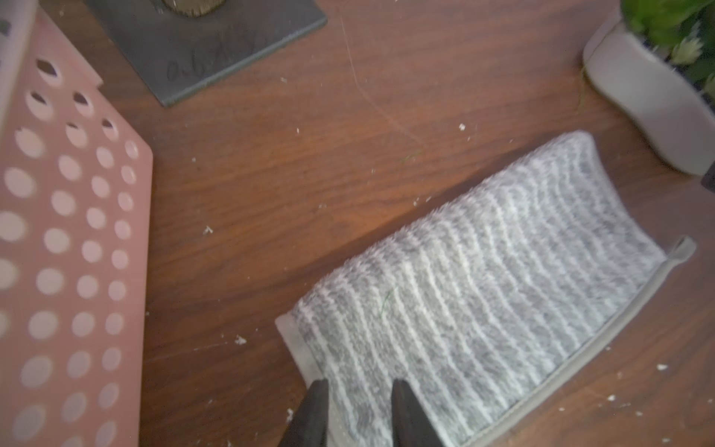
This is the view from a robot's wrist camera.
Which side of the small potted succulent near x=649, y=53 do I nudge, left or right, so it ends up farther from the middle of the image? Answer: left
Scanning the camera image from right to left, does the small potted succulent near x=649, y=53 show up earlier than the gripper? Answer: yes
